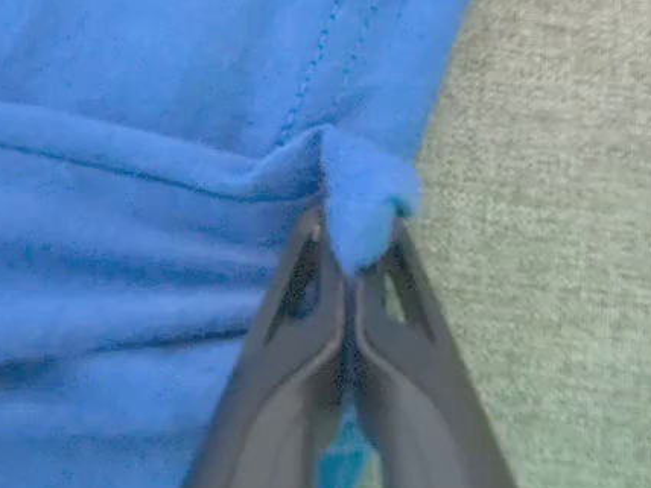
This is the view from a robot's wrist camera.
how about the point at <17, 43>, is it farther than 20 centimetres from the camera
no
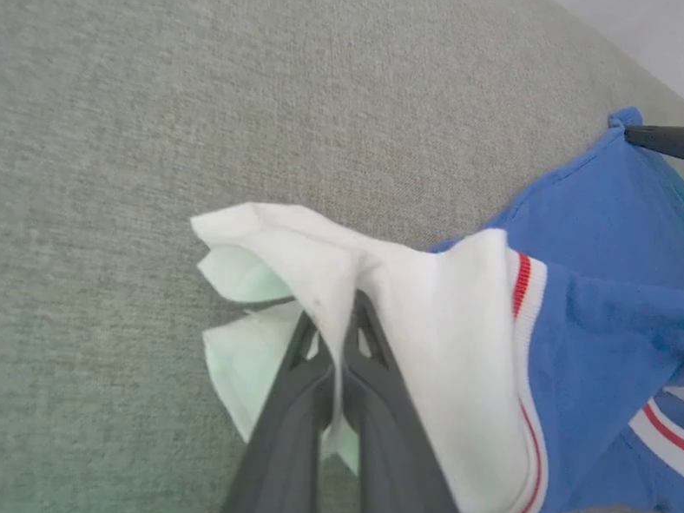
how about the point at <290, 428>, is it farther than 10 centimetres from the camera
no
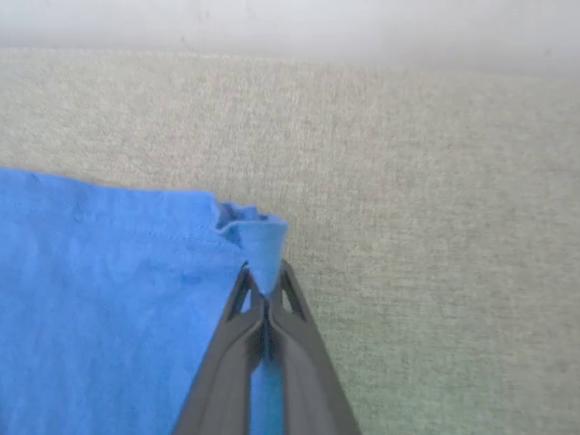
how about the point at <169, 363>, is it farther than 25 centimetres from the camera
no
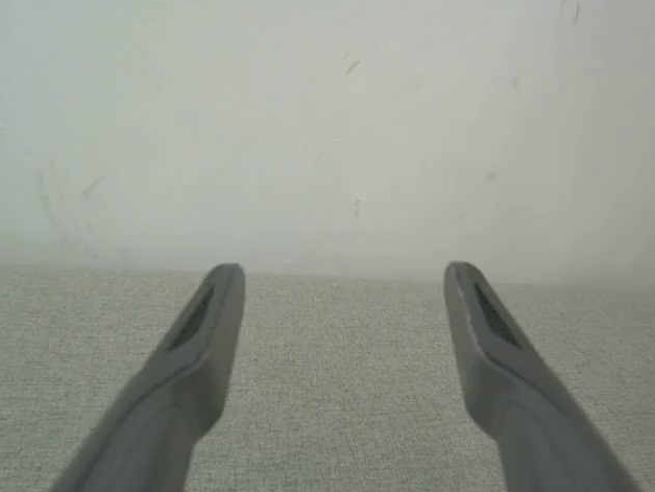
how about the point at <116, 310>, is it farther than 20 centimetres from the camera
yes
